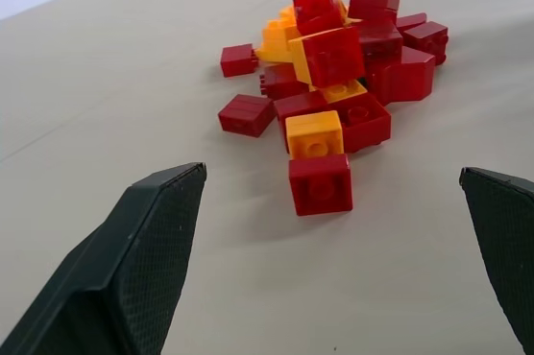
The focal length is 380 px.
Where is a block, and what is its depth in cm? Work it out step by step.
Position in the image: (321, 182)
Edge pixels: (291, 188), (351, 182)
Size in the image = √((351 − 291)² + (188 − 182)²) = 60 px
Real size ≈ 2.9 cm
Depth = focal length × real size ÷ size in the image = 380 × 2.9 ÷ 60 = 18.4 cm
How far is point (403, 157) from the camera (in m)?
0.210
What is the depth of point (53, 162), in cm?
25.7
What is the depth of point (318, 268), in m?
0.163
